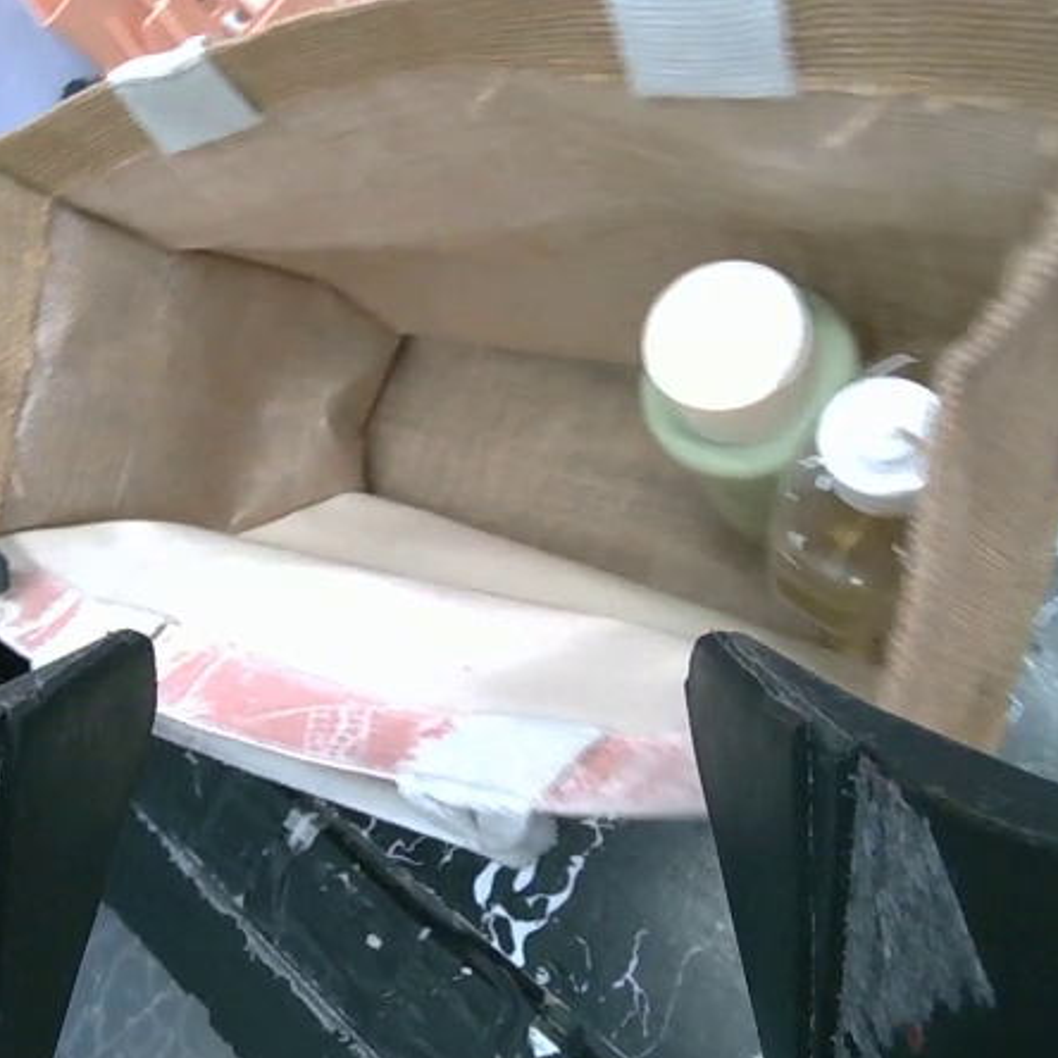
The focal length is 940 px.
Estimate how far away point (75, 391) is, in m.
0.349
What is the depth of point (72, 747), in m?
0.115
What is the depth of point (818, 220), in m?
0.257
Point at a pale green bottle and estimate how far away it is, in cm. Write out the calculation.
Position in the image: (749, 353)
Edge pixels: (683, 465), (787, 281)
Size in the image = sqrt((787 - 683)^2 + (465 - 281)^2) = 211 px
Physical size ≈ 6.6 cm
Depth = focal length * physical size / size in the image = 940 * 6.6 / 211 = 29.4 cm
